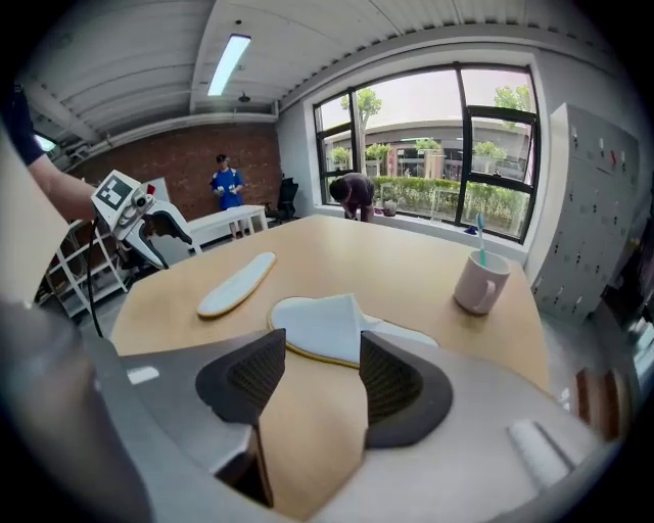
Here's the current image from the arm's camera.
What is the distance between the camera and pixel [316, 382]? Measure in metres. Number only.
0.160
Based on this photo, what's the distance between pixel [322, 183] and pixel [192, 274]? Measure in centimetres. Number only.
312.6
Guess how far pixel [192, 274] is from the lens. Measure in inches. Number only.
16.6
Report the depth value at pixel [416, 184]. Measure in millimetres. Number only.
1920
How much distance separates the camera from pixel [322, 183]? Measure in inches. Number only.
121.3
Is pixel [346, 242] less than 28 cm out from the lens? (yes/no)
No
